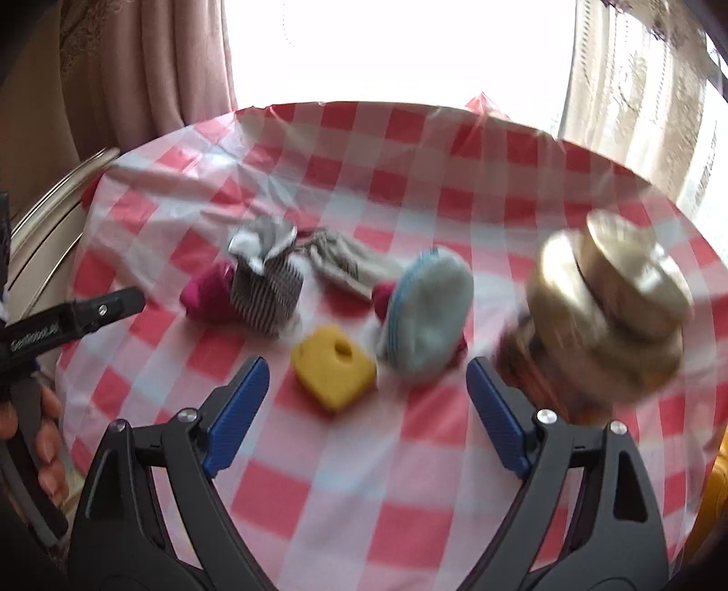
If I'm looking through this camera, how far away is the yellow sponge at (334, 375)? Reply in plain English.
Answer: The distance from the camera to the yellow sponge at (334, 375) is 21.2 centimetres.
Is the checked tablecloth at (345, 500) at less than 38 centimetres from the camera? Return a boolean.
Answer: true
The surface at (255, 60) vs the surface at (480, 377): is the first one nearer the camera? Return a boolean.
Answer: false
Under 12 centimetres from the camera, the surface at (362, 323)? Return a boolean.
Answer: false
